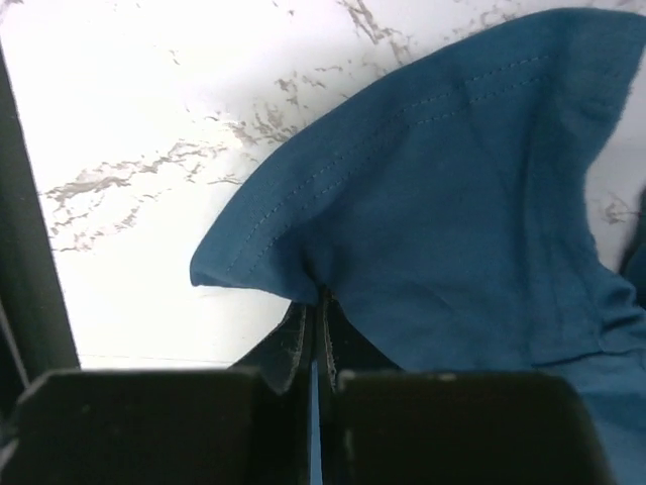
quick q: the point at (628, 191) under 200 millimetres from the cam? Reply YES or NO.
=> YES.
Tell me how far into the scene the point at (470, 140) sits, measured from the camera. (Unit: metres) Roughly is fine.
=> About 0.12 metres.
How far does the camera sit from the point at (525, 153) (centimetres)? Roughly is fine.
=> About 13 centimetres.
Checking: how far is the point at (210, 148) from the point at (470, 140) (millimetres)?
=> About 82 millimetres.
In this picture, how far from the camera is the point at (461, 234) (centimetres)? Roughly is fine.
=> About 14 centimetres.
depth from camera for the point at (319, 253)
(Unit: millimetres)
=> About 139 millimetres.
